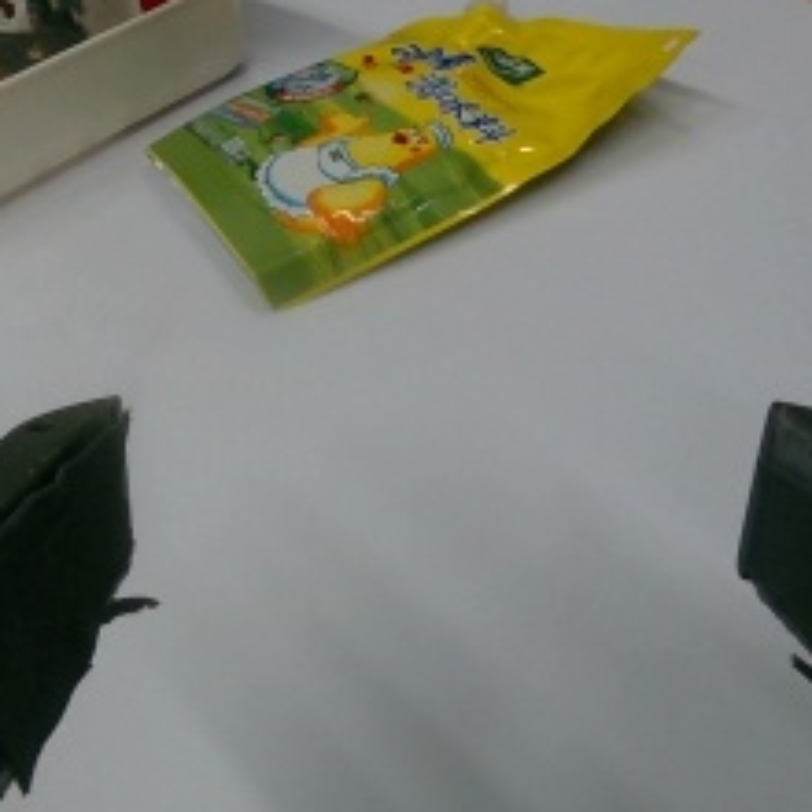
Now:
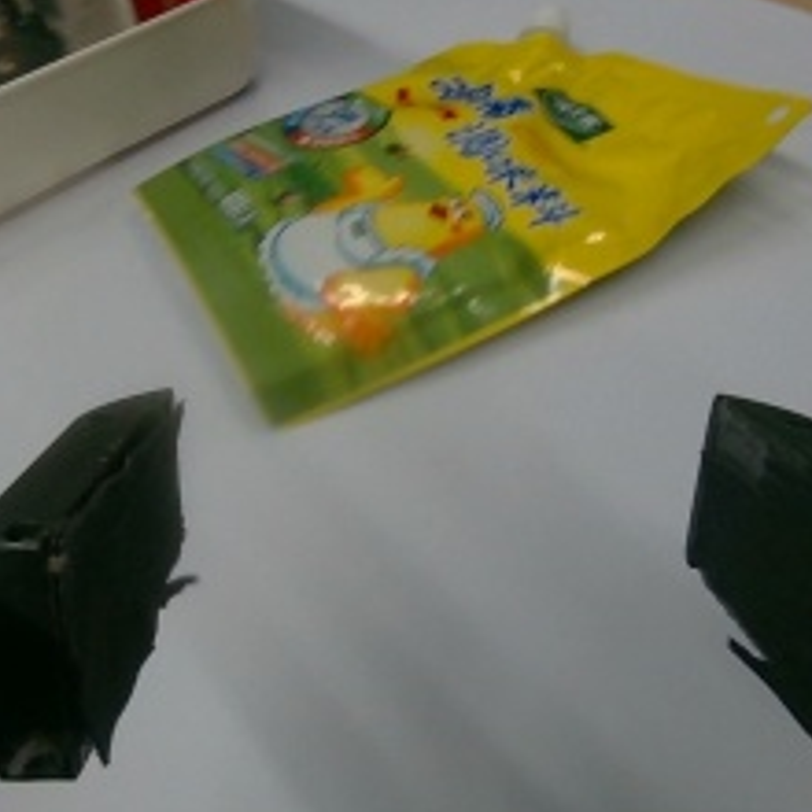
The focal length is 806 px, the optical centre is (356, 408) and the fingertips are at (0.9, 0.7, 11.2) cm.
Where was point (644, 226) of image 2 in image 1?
[567, 139]
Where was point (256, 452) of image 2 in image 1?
[255, 340]
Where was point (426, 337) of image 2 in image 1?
[394, 231]
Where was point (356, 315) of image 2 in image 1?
[336, 218]
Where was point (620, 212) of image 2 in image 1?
[548, 131]
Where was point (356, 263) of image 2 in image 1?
[334, 180]
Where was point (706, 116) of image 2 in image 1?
[617, 55]
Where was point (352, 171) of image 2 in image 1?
[328, 115]
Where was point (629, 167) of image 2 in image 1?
[556, 99]
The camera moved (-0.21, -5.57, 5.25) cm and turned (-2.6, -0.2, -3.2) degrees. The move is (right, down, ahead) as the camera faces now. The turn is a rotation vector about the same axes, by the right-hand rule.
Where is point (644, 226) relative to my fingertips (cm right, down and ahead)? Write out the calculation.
Match in image 1: (567, 139)
Lens distortion: small
Without the rotation = (567, 139) rotated by (2.6, 0.2, 3.2) degrees = (589, 110)
Disparity in y = 110 - 226 = -116 px
Pixels from centre = 110 - 408 = -298 px
Depth = (focal length * move down - pixels from centre * move ahead) / disparity = (806 * (-5.57) - (-298) * 5.25) / (-116) = (-4489.42 - (-1564.5)) / (-116) = -2924.92 / (-116) = 25.2 cm
Right of the camera = (x - centre x) * depth / focal length = (644 - 356) * 25.2 / 806 = 9.0 cm
Down from the camera = (y - centre y) * depth / focal length = (226 - 408) * 25.2 / 806 = -5.7 cm
From the fingertips = (right, down, depth) - fingertips = (9.0, -5.7, 25.2) - (0.9, 0.7, 11.2) = (8.1, -6.4, 14.0) cm
Between the fingers? no
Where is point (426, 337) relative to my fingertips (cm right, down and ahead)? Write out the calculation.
Match in image 1: (394, 231)
Lens distortion: small
Without the rotation = (394, 231) rotated by (2.6, 0.2, 3.2) degrees = (408, 195)
Disparity in y = 195 - 337 = -142 px
Pixels from centre = 195 - 408 = -213 px
Depth = (focal length * move down - pixels from centre * move ahead) / disparity = (806 * (-5.57) - (-213) * 5.25) / (-142) = (-4489.42 - (-1118.25)) / (-142) = -3371.17 / (-142) = 23.7 cm
Right of the camera = (x - centre x) * depth / focal length = (426 - 356) * 23.7 / 806 = 2.1 cm
Down from the camera = (y - centre y) * depth / focal length = (337 - 408) * 23.7 / 806 = -2.1 cm
From the fingertips = (right, down, depth) - fingertips = (2.1, -2.1, 23.7) - (0.9, 0.7, 11.2) = (1.2, -2.8, 12.5) cm
Between the fingers? no
